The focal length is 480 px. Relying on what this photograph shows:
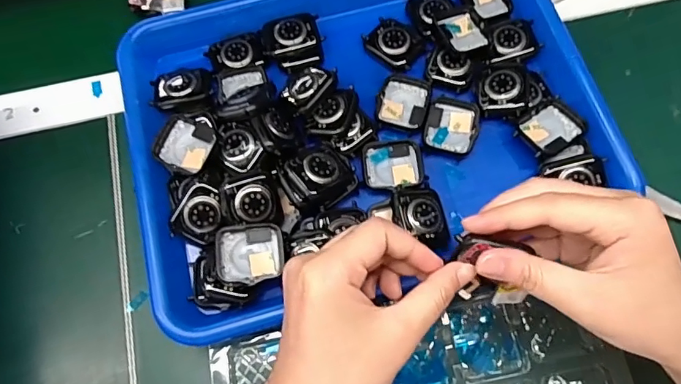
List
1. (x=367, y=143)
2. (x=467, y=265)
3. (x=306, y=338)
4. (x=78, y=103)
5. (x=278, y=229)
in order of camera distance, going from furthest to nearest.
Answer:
(x=78, y=103) → (x=367, y=143) → (x=278, y=229) → (x=467, y=265) → (x=306, y=338)

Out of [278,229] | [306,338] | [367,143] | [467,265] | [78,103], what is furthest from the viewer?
[78,103]

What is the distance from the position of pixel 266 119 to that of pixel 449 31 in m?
0.157

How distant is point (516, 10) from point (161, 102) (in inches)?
11.20

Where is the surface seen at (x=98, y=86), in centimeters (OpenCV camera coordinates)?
(-19.9, -8.6, 39.9)

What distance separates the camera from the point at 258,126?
13.00 inches

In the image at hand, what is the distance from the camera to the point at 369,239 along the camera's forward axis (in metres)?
0.237

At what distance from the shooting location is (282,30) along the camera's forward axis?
370 mm

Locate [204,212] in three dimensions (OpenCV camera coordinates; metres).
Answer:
(-0.089, 0.013, 0.318)

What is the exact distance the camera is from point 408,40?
376 mm

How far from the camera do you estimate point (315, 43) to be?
14.58 inches

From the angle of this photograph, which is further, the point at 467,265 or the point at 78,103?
the point at 78,103

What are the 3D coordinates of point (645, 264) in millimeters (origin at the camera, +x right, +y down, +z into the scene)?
(145, 34, 230)

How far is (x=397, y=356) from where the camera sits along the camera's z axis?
235 millimetres

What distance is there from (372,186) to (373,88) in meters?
0.086

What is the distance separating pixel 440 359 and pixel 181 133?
0.234m

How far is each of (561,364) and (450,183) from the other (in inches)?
5.50

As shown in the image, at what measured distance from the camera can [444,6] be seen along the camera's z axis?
0.384 metres

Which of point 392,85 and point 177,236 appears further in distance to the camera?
point 392,85

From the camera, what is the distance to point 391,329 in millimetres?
234

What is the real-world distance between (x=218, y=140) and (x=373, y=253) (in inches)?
5.92

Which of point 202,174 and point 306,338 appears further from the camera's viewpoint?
point 202,174

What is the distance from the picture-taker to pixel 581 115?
1.138 feet
